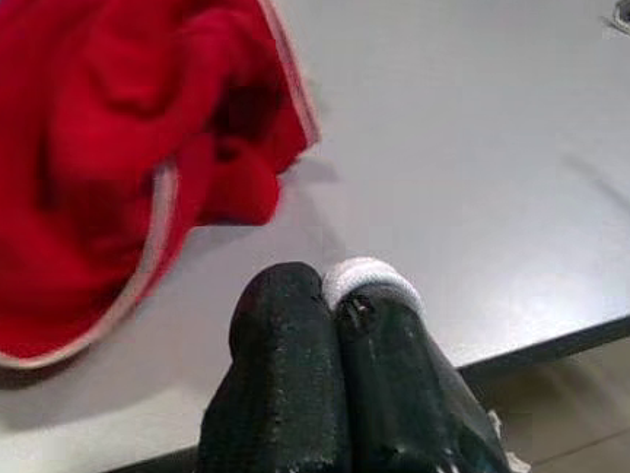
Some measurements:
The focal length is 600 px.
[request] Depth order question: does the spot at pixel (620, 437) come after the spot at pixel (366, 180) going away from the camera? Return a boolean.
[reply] true
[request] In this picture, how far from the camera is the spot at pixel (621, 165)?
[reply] 37.4 cm
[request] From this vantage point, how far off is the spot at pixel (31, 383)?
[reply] 19.6 cm
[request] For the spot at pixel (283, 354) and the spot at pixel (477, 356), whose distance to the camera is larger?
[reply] the spot at pixel (477, 356)
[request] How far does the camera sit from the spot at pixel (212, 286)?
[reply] 24.6 cm
